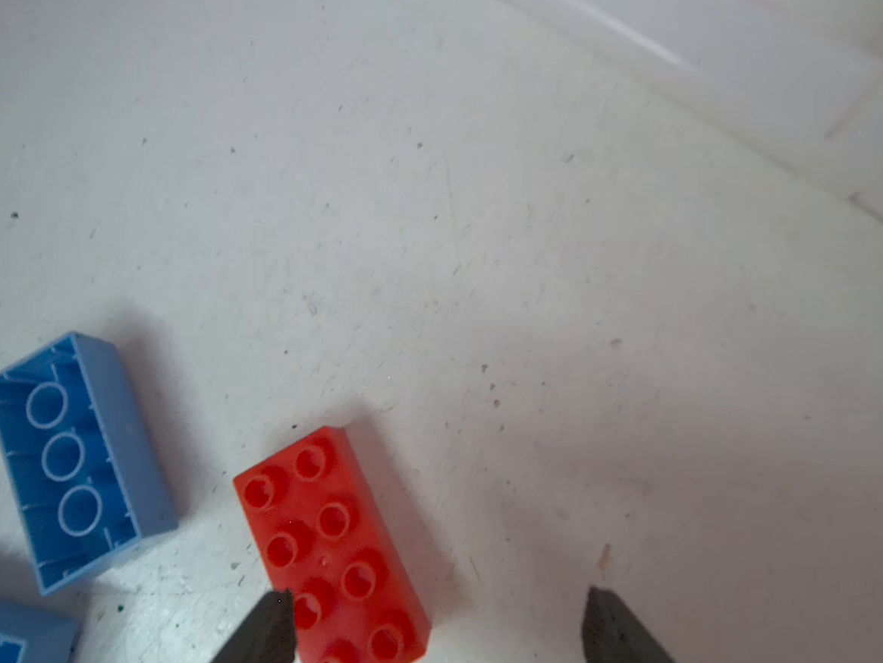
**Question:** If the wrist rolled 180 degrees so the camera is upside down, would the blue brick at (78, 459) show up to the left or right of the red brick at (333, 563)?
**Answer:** Right

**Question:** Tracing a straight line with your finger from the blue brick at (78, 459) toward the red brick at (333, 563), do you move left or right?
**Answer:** Right

